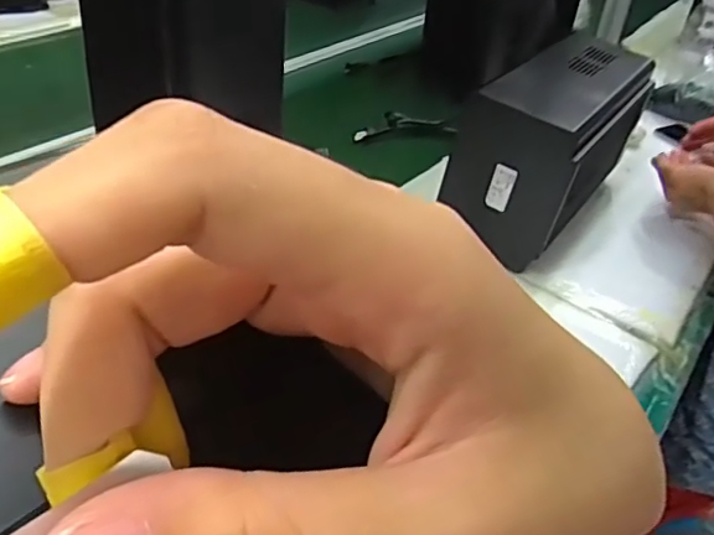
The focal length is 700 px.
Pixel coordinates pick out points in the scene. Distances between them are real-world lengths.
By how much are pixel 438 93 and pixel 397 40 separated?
16.6 centimetres

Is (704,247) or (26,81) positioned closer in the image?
(704,247)

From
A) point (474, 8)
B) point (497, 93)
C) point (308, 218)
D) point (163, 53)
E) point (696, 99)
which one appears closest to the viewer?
point (308, 218)

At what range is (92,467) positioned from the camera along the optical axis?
9.8cm

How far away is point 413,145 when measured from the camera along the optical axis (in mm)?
1132

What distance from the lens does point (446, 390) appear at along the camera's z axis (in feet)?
0.35

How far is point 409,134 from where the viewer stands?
114.1 cm

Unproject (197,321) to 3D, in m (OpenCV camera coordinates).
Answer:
(-0.024, 0.008, 0.106)

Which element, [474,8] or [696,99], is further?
[696,99]

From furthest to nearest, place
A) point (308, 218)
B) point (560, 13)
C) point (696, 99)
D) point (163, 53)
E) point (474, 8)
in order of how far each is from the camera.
point (560, 13)
point (696, 99)
point (474, 8)
point (163, 53)
point (308, 218)

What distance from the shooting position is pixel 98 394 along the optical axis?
99 mm

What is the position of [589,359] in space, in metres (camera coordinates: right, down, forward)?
(0.041, 0.016, 0.125)

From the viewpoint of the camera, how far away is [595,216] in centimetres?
100.1

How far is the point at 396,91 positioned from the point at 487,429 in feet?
4.42

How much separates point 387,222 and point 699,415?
931 millimetres

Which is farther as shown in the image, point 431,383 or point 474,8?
point 474,8

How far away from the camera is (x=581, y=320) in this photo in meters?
0.79

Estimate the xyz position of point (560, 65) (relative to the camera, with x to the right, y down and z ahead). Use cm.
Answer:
(26.7, -26.5, 91.9)

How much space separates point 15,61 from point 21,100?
0.220 feet

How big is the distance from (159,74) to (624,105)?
0.58m

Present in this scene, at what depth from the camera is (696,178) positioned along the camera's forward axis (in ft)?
2.91

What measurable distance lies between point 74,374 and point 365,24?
5.481 ft

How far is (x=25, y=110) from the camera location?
123.8cm
